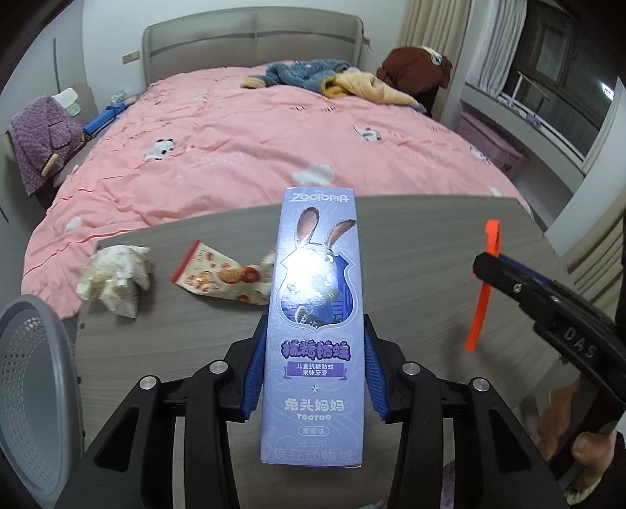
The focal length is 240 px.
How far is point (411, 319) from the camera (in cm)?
20.9
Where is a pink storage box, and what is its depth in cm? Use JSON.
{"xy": [500, 152], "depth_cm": 136.2}
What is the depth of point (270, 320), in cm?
10.4
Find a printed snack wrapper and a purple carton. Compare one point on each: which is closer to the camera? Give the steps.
Printed snack wrapper: pixel (205, 273), depth ≈ 20.5 cm
Purple carton: pixel (313, 384), depth ≈ 9.0 cm
Compare the depths: 9.0 < 20.5
Answer: purple carton
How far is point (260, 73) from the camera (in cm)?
112.8
